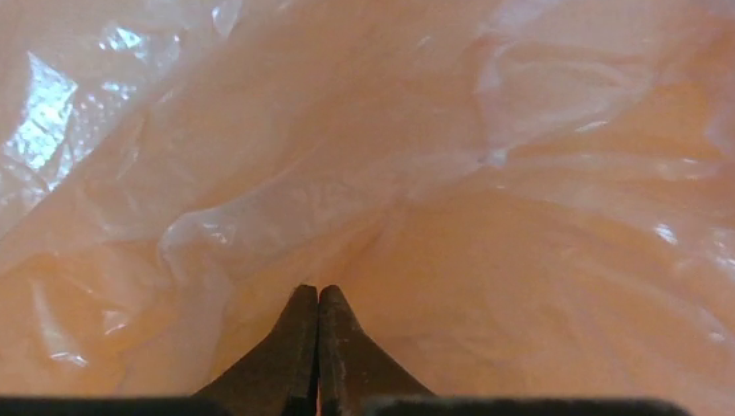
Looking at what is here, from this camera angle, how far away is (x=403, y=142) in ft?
0.551

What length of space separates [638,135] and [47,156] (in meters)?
0.172

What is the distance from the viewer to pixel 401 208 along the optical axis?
6.53 inches

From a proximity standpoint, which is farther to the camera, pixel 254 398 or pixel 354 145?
pixel 354 145

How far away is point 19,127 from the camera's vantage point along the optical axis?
0.154 meters

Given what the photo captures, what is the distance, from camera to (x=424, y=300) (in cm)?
16.2

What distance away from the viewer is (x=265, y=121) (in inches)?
6.54

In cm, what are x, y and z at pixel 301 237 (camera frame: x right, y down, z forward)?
(-1.9, 0.8, 15.8)

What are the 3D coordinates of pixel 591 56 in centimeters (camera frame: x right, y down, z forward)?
(6.4, -4.4, 17.2)

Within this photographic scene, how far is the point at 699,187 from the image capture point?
17.6 centimetres

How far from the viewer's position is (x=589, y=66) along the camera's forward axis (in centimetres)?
17.2

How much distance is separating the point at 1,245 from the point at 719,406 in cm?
20.2

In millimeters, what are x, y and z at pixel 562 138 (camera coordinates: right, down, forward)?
(56, -20, 172)

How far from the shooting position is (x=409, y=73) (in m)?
0.171

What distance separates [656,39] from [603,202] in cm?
5.1

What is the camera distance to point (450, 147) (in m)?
0.168

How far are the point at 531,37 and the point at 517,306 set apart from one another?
78mm

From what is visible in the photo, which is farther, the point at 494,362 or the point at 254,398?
the point at 494,362

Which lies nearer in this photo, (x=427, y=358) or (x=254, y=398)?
(x=254, y=398)

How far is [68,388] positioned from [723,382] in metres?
0.178
